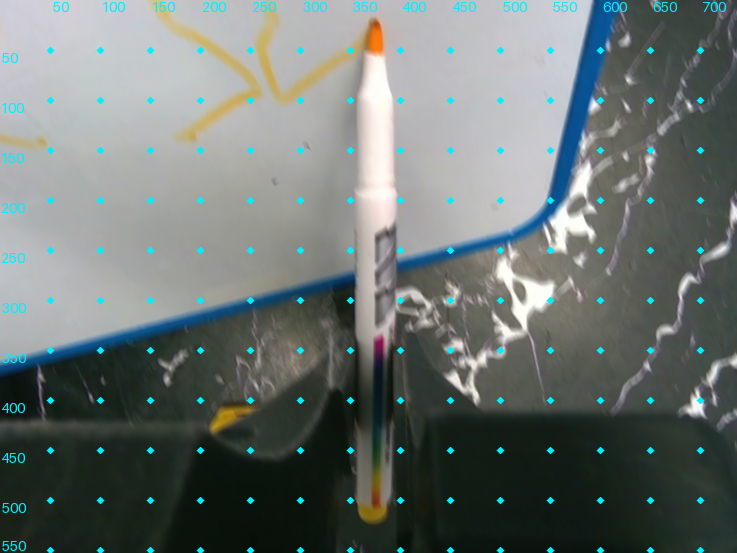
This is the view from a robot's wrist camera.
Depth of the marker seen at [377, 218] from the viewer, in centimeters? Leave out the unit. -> 11.4
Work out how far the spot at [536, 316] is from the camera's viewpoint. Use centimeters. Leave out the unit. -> 20.5
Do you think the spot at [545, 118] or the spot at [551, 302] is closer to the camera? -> spot at [545, 118]
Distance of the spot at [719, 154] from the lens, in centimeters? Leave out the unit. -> 20.0
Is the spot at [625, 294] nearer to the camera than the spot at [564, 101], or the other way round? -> spot at [564, 101]
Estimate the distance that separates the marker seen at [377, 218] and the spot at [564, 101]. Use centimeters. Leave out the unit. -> 6.0
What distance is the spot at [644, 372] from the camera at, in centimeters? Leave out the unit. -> 20.5
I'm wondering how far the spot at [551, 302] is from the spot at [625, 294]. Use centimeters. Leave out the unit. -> 3.3
